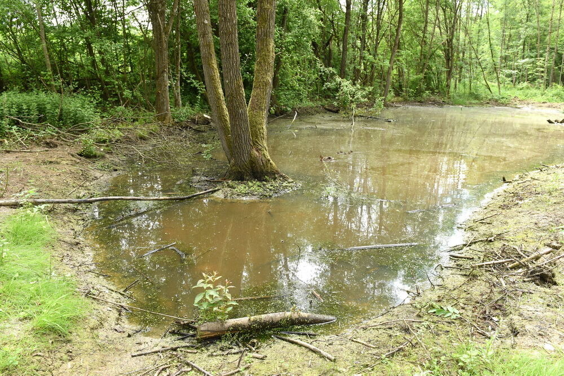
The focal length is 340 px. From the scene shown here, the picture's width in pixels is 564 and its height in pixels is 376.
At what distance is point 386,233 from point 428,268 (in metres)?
1.08

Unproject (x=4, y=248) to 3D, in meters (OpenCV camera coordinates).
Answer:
(-3.09, 0.67, 3.81)

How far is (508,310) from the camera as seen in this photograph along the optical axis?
3.16m

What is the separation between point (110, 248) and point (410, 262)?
4.28m

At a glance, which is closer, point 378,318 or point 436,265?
point 378,318

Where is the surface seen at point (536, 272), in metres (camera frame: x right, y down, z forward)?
(2.72, 0.90, 3.66)

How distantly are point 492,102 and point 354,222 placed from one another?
29.7 metres

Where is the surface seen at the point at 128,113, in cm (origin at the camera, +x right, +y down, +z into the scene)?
(-537, -262, 1198)

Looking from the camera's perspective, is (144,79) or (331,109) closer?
(144,79)

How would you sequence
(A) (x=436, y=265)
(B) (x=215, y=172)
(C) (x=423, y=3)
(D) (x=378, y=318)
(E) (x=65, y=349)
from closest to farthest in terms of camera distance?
(E) (x=65, y=349) → (D) (x=378, y=318) → (A) (x=436, y=265) → (B) (x=215, y=172) → (C) (x=423, y=3)

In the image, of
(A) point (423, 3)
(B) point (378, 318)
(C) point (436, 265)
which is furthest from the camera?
(A) point (423, 3)

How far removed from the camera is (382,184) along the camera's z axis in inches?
314

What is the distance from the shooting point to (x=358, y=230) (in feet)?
18.5

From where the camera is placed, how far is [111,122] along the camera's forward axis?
415 inches

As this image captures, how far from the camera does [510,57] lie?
37969mm

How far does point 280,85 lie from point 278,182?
36.2 feet

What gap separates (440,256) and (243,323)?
303cm

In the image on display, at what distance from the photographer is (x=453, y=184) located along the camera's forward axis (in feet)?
26.2

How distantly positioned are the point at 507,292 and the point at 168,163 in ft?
27.6

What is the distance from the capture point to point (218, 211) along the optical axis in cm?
642

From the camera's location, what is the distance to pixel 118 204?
21.8ft

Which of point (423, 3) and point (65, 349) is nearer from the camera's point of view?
point (65, 349)

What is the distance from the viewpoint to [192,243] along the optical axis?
204 inches
